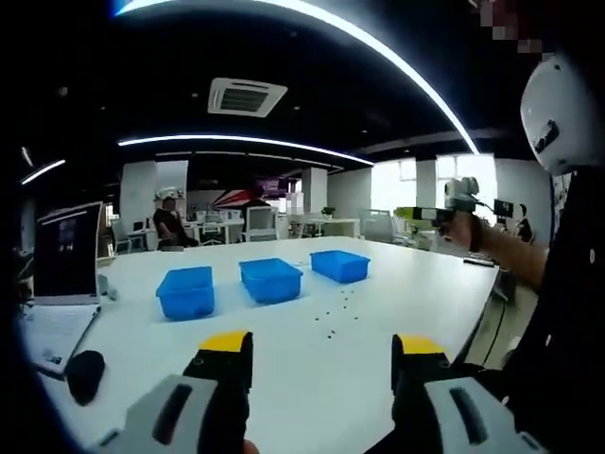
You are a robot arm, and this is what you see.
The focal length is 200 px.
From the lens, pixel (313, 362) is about 227 mm away.
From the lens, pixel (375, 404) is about 153 mm away.
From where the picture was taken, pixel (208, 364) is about 69 mm away.
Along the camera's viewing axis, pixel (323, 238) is 1300 mm out.
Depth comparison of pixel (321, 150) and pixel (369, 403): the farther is pixel (321, 150).
